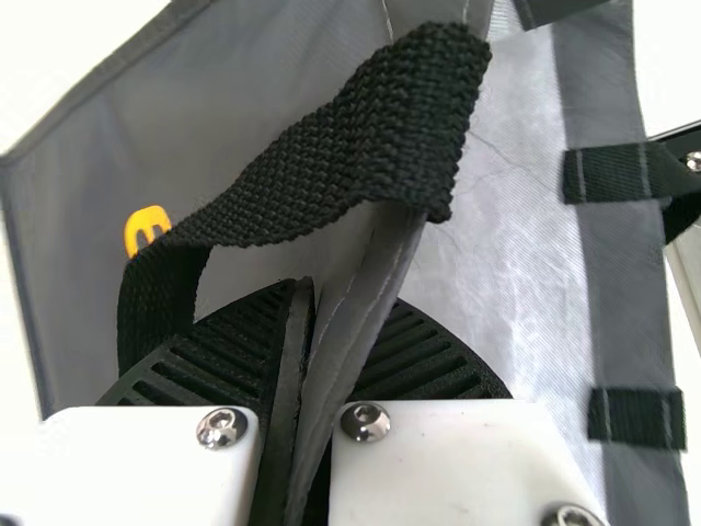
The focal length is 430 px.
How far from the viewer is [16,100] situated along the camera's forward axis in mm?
431

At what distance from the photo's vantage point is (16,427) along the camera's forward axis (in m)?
0.381

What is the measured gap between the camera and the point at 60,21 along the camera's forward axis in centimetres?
47.0

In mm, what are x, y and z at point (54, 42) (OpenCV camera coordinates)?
(-322, -238, 462)

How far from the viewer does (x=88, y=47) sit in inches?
18.70

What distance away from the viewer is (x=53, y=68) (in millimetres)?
456

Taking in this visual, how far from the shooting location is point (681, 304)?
43.9 cm

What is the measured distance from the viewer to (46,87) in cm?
44.9

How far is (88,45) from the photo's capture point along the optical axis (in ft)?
1.559

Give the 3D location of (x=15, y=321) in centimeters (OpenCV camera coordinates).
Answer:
(-31.1, 5.5, 39.5)

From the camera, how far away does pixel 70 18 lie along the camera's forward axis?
474mm
